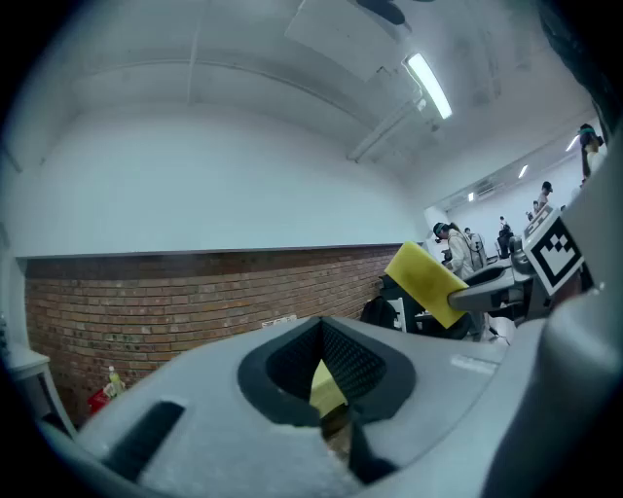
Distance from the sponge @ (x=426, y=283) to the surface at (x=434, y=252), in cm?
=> roughly 330.4 cm
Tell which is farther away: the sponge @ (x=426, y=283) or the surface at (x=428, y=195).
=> The surface at (x=428, y=195) lies farther out.
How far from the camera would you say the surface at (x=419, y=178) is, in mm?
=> Roughly 2588 mm.
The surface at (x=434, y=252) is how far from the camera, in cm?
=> 255.4 cm from the camera.
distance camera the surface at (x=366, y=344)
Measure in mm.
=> Roughly 68 mm from the viewpoint.
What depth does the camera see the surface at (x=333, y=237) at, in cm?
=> About 131.4 cm.
